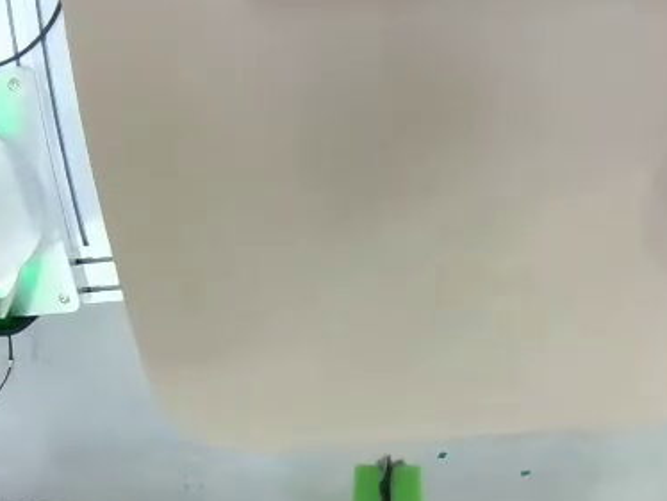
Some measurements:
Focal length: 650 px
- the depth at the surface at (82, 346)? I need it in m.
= 1.52
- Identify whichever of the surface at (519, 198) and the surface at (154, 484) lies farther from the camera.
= surface at (154, 484)
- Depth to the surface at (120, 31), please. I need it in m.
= 0.36
